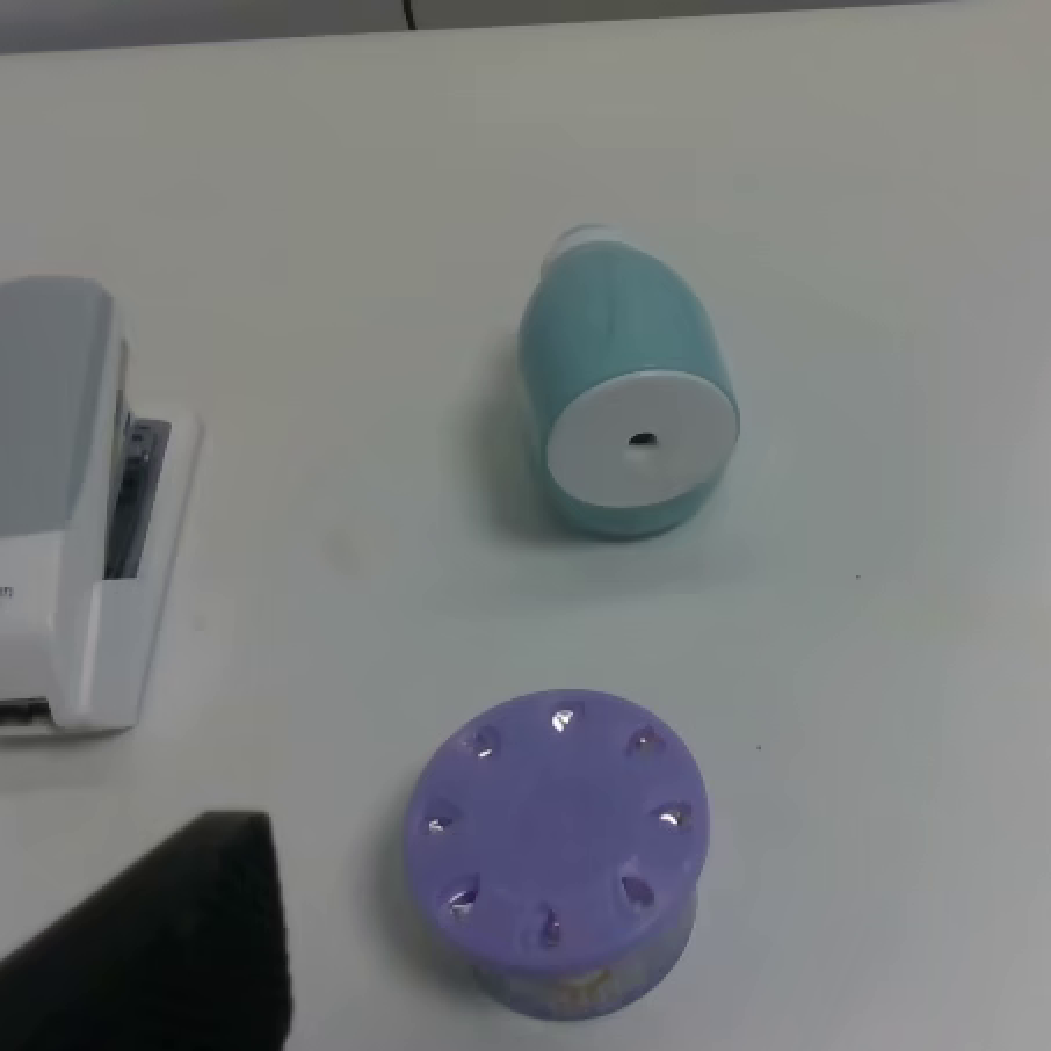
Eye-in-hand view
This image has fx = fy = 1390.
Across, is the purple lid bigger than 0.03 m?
Yes
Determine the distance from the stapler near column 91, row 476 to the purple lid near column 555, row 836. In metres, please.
About 0.183 m
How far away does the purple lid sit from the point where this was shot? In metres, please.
About 0.344 m
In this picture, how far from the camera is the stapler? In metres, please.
About 0.411 m
